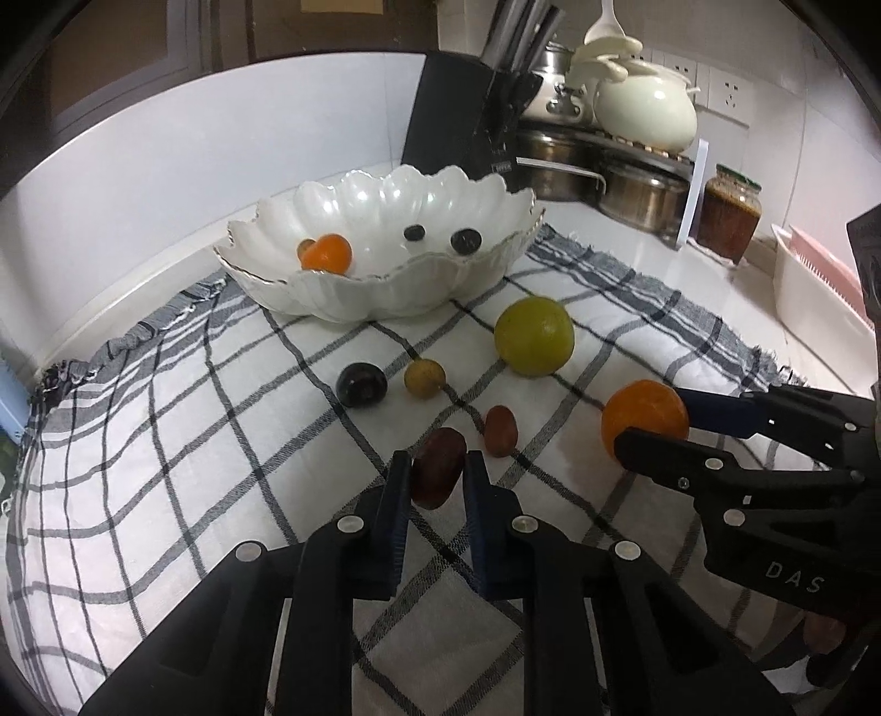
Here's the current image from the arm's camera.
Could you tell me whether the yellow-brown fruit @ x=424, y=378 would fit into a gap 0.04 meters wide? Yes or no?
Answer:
yes
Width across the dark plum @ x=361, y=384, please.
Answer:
It's about 2.9 centimeters across.
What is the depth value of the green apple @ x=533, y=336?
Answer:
The green apple @ x=533, y=336 sits about 18.1 centimeters away.
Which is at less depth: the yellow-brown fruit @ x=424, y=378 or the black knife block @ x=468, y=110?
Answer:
Going with the yellow-brown fruit.
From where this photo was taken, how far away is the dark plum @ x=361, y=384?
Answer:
18.2 centimeters or so.
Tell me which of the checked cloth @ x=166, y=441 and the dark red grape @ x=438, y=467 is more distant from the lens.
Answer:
the checked cloth
